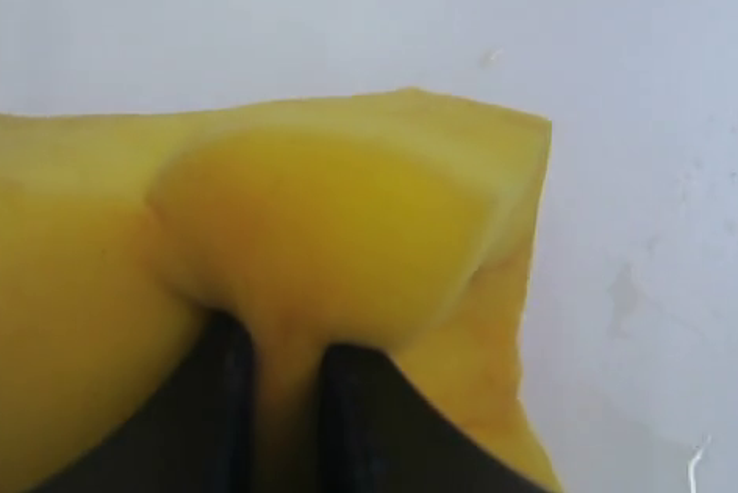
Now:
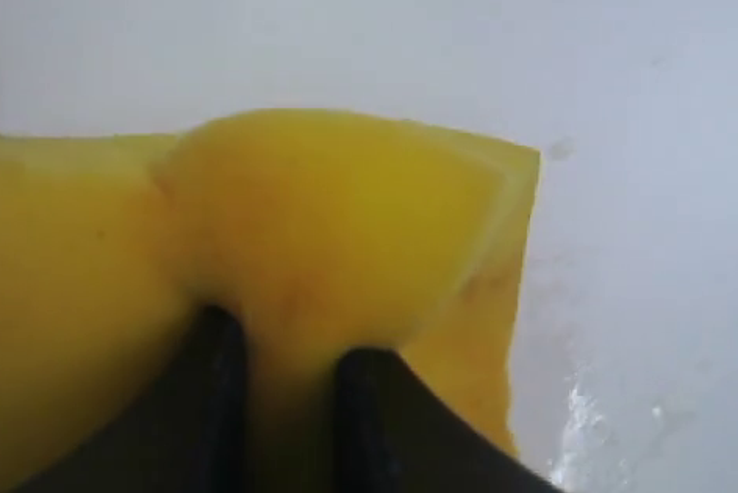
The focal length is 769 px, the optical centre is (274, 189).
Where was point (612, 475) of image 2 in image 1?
[594, 376]
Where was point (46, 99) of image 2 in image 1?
[30, 96]
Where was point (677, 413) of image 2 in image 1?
[652, 307]
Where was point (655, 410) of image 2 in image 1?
[629, 306]
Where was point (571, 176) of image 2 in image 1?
[512, 91]
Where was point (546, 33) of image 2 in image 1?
out of view
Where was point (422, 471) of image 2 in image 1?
on the gripper
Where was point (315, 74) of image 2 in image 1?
[262, 36]
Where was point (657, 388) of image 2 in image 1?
[627, 284]
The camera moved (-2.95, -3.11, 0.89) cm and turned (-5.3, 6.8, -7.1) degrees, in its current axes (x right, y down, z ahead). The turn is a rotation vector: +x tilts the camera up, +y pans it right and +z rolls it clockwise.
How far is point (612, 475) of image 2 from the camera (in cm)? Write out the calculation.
Same point in image 1: (594, 376)
Lens distortion: small
With the camera's turn undone = (594, 376) rotated by (5.3, -6.8, 7.1) degrees = (467, 327)
Shift in y = 327 - 475 = -148 px
Pixels from centre = 327 - 189 = 138 px
Depth = (focal length × move down - pixels from centre × move ahead) / shift = (769 × (-3.11) - 138 × 0.89) / (-148) = (-2391.59 - 122.82) / (-148) = -2514.41 / (-148) = 17.0 cm
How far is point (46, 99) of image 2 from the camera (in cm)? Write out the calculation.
Same point in image 1: (30, 96)
Lens distortion: small
With the camera's turn undone = (30, 96) rotated by (5.3, -6.8, 7.1) degrees = (-61, -21)
Shift in y = -21 - 99 = -120 px
Pixels from centre = -21 - 189 = -210 px
Depth = (focal length × move down - pixels from centre × move ahead) / shift = (769 × (-3.11) - (-210) × 0.89) / (-120) = (-2391.59 - (-186.9)) / (-120) = -2204.69 / (-120) = 18.4 cm
